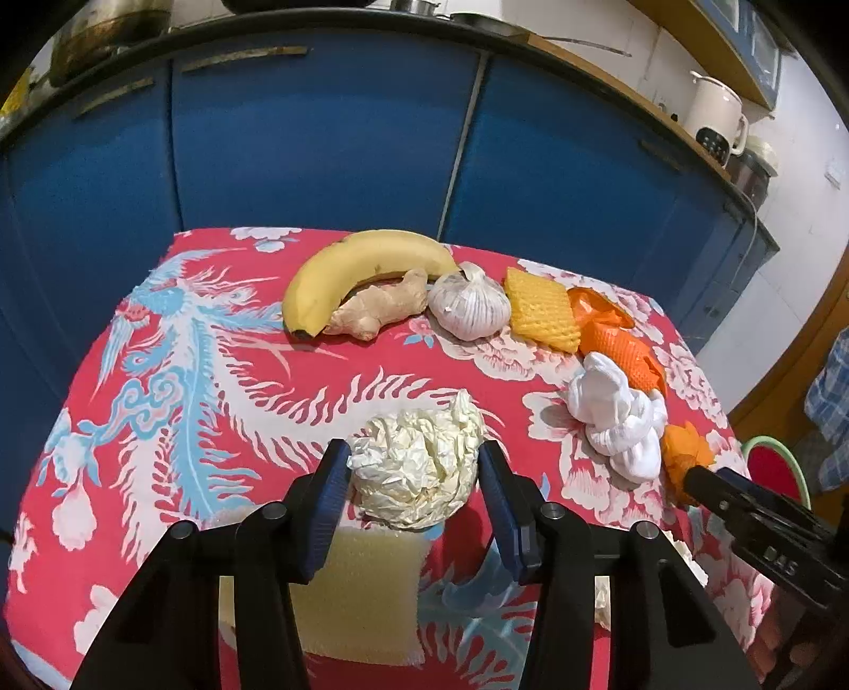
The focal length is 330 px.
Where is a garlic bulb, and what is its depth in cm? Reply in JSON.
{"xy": [470, 305], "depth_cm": 19.6}
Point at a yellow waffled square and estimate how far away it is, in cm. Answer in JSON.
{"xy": [540, 317], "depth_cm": 21.9}
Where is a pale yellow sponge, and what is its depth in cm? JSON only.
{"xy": [355, 612], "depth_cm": 8.9}
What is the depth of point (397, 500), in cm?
11.1
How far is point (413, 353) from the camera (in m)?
0.20
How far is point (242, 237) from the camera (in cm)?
26.7
